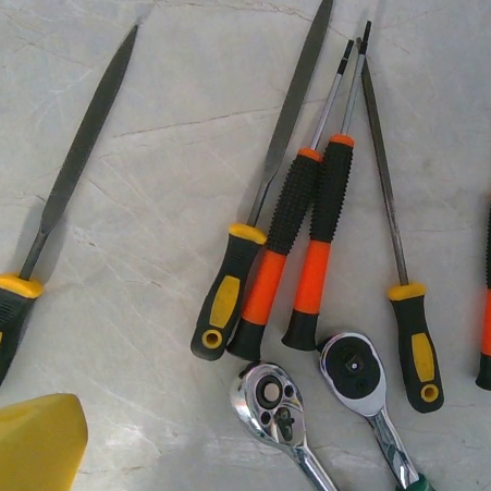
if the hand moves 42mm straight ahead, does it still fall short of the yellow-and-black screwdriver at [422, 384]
Yes
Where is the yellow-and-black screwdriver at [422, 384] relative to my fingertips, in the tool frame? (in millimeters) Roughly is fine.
57 to the right / 65 down / 81 forward
